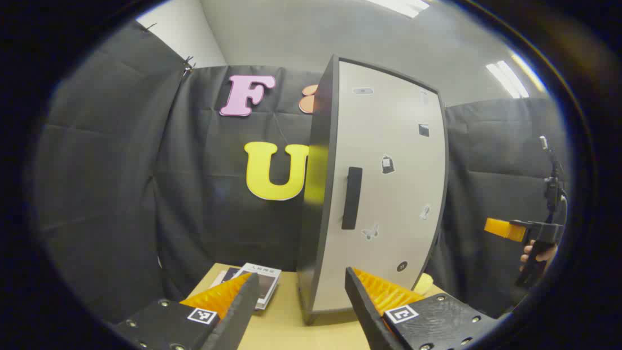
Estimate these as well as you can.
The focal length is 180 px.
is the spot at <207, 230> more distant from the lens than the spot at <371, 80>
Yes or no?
Yes
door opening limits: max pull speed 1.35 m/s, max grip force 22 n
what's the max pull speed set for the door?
1.35 m/s
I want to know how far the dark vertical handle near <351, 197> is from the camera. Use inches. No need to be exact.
Approximately 16 inches
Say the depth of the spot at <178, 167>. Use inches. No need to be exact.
Approximately 31 inches
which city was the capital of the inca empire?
cusco, in what is now peru, was the inca capital.
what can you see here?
a cabinet, big colourful letters, a table, a dark backdrop, gripper fingers, someone's hand and ceiling lights
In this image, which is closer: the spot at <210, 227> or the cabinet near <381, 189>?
The cabinet near <381, 189>
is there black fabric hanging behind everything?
yes, there is
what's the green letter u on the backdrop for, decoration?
the u is yellow, not green; can't tell what it's for
